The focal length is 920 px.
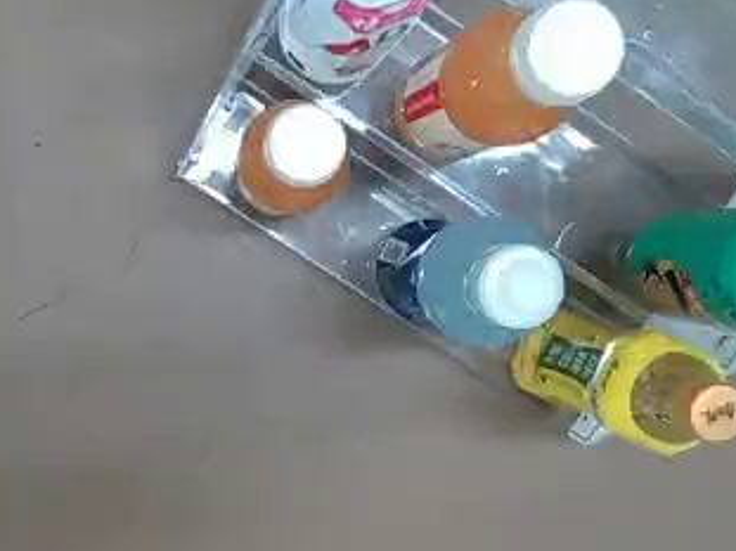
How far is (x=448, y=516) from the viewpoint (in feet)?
2.229

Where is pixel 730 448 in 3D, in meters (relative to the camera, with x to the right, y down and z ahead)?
(0.262, 0.128, 0.712)

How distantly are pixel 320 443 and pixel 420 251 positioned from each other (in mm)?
195

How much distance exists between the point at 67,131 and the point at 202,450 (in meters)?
0.246

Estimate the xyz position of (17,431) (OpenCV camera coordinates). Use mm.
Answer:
(-251, 112, 625)

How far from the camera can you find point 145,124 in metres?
0.632

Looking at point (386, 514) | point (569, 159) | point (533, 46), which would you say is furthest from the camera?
point (386, 514)

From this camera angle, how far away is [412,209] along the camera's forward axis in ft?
2.118

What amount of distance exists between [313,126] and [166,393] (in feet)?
0.890

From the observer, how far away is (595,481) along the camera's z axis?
696 mm

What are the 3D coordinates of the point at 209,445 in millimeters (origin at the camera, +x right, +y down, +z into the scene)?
(-114, 123, 648)

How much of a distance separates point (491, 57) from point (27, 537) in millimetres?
466

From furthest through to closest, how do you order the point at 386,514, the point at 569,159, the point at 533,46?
the point at 386,514 > the point at 569,159 > the point at 533,46

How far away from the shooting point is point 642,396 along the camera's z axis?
1.681ft

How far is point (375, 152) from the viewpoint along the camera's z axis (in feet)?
2.029

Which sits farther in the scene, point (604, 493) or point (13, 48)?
point (604, 493)

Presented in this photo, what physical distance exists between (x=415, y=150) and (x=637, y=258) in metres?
0.149

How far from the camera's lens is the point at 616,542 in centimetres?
70.1

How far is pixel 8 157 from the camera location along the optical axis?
0.617 meters

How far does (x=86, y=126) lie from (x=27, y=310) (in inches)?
5.38

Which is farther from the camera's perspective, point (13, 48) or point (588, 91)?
point (13, 48)

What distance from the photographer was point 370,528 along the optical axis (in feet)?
2.199
